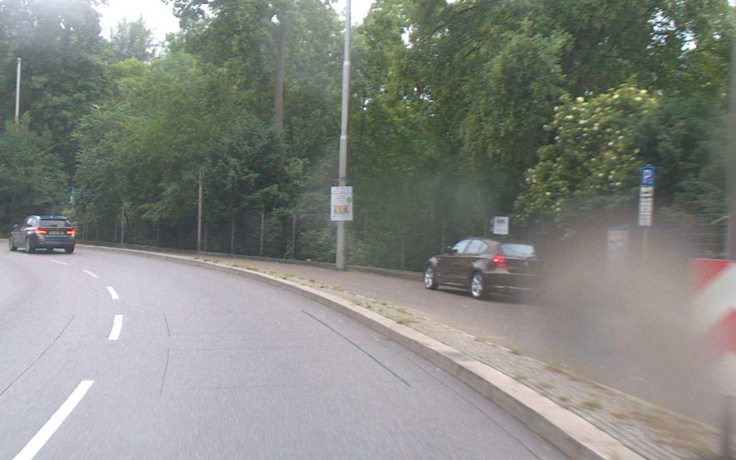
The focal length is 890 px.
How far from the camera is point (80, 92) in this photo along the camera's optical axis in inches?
2489

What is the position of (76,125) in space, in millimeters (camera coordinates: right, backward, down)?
(-20901, -63253, -7139)

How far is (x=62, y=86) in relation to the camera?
210 feet

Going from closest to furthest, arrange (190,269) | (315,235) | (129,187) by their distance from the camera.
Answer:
(190,269)
(315,235)
(129,187)

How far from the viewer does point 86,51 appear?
68.0m

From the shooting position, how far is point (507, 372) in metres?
8.37

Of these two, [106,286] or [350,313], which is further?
[106,286]

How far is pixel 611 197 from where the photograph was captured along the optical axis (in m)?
22.0

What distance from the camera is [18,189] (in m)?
58.5

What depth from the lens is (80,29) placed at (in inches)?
2534

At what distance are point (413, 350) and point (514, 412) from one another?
3553mm

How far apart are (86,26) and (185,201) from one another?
76.9 feet

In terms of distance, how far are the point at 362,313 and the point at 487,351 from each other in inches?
165

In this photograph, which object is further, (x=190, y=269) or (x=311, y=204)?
(x=311, y=204)

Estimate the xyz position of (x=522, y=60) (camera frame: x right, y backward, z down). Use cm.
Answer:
(435, -2516, -456)

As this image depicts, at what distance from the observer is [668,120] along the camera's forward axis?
2263 centimetres

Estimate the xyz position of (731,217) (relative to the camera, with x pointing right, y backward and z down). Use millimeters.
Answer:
(7394, -18343, -233)

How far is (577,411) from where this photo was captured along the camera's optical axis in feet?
21.7

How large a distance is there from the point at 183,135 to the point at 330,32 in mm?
11877

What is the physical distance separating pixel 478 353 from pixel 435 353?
551 mm

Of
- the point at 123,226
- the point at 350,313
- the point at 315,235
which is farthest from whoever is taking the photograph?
the point at 123,226

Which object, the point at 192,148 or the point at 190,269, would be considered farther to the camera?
the point at 192,148

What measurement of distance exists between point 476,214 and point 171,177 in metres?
20.7
